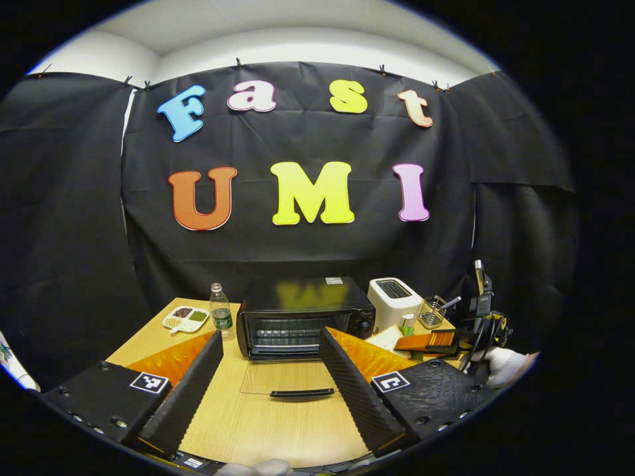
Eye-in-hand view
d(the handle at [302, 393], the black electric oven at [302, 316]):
21 cm
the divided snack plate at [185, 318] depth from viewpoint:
56 cm
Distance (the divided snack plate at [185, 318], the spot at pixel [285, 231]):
54 cm
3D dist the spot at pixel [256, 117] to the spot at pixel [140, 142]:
55 cm
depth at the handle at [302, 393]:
34 cm
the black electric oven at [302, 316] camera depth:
43 cm
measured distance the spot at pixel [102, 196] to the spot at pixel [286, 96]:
94 cm
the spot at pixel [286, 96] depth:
74 cm
